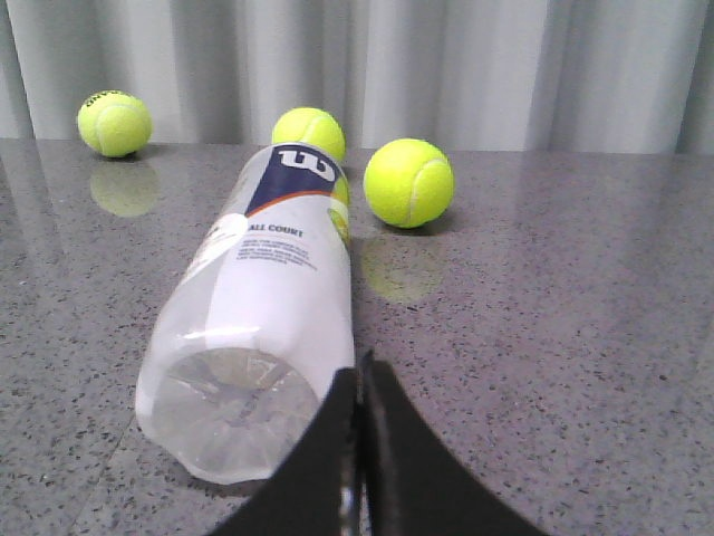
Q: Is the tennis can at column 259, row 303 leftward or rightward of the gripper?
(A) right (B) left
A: B
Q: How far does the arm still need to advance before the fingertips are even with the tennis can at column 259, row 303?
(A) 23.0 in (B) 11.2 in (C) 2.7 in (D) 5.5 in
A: C
